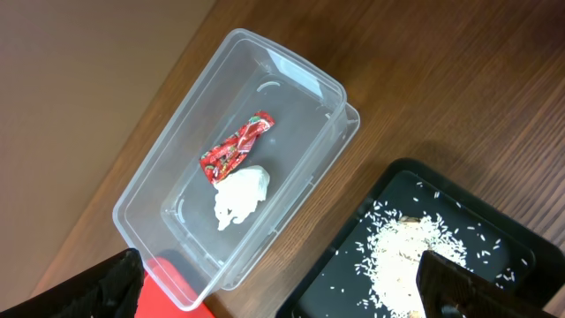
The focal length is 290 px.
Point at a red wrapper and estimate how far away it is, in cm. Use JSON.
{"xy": [221, 160], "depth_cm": 43.9}
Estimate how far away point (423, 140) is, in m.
0.358
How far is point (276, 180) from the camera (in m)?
0.421
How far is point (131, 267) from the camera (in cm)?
8.8
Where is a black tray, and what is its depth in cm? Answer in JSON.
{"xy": [316, 300], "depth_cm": 37.6}
